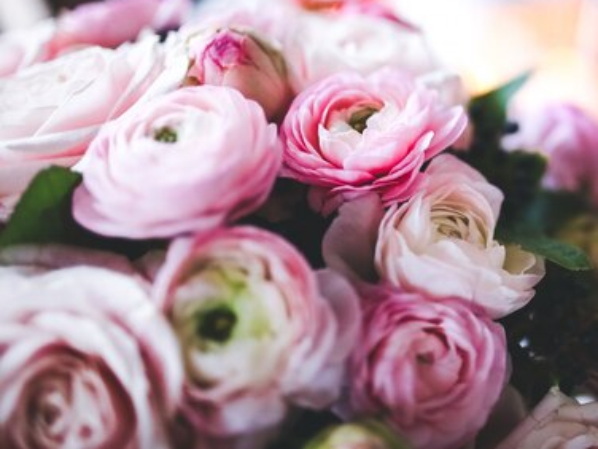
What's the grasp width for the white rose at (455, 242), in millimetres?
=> 42 mm or so.
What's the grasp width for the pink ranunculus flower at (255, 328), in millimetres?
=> 49 mm or so.
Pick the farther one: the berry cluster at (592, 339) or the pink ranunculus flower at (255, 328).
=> The berry cluster is the farther one.
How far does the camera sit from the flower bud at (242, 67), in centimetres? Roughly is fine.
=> Roughly 41 cm.
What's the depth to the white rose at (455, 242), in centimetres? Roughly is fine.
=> About 39 cm from the camera.
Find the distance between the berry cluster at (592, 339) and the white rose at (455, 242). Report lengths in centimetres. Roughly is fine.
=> Just about 6 cm.
